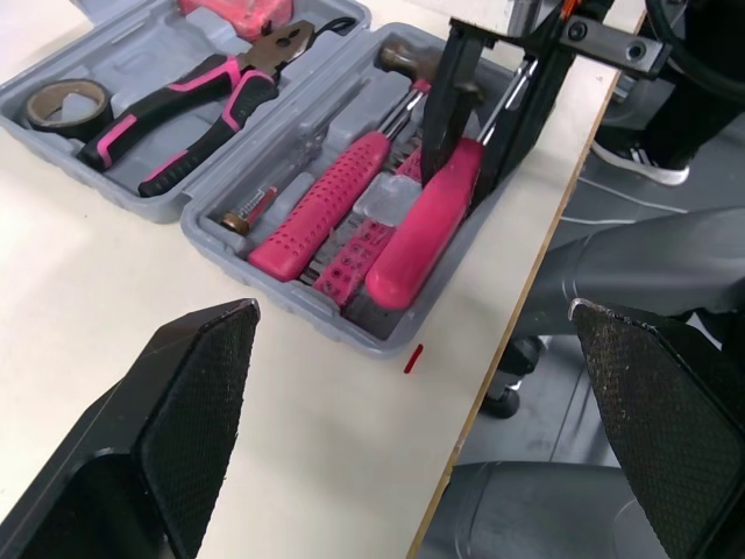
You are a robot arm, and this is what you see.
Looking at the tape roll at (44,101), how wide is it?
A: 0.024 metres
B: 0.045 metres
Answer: B
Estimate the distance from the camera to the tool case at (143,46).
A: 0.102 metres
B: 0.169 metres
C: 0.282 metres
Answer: C
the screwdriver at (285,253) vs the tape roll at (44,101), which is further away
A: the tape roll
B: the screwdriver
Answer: A
